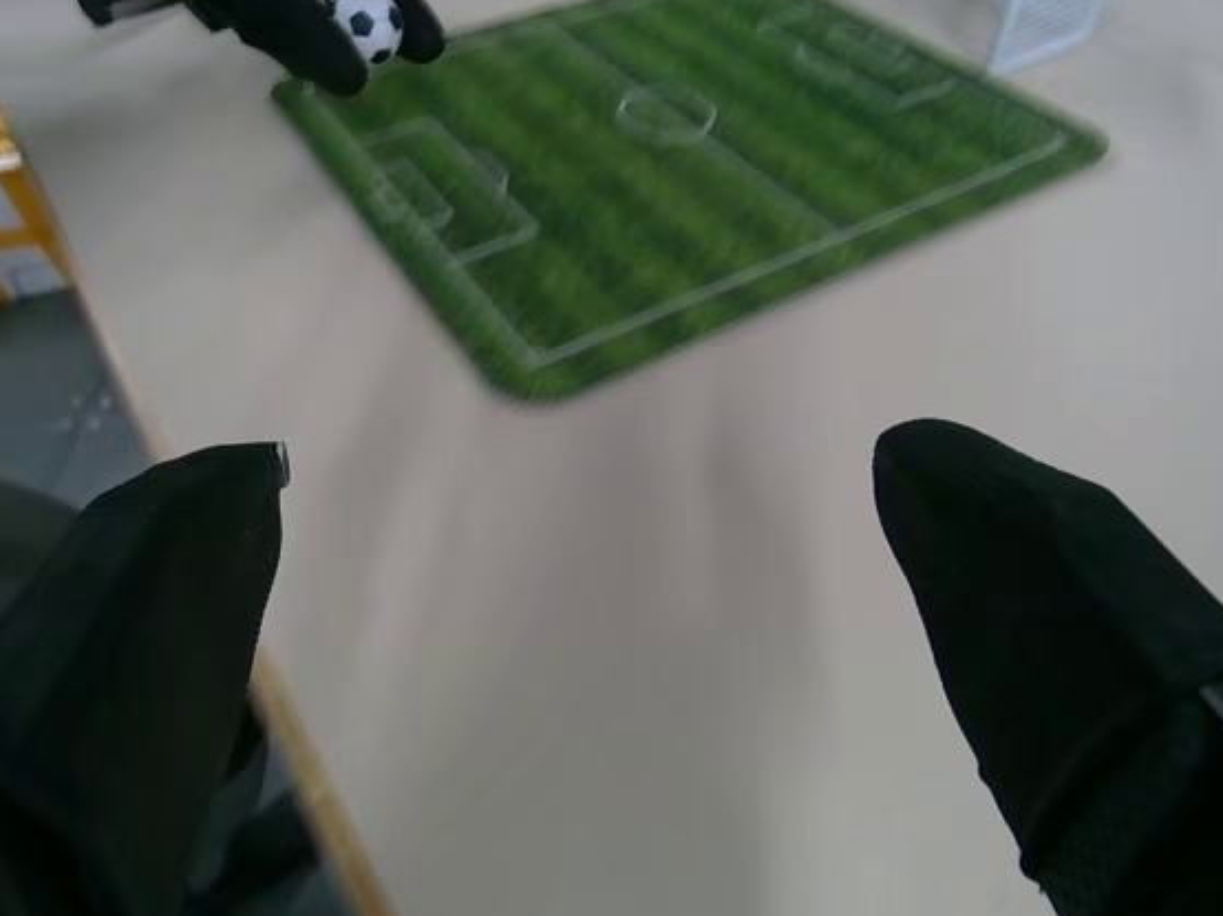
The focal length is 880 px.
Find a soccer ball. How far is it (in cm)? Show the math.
Position in the image: (365, 9)
Edges: (349, 36), (393, 3)
Apparent size = sqrt((393 - 349)**2 + (36 - 3)**2) = 55 px
True size ~ 1.6 cm
Depth = focal length * true size / apparent size = 880 * 1.6 / 55 = 25.6 cm
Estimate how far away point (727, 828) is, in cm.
14.5
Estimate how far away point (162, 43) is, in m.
0.357
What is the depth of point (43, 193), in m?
0.281
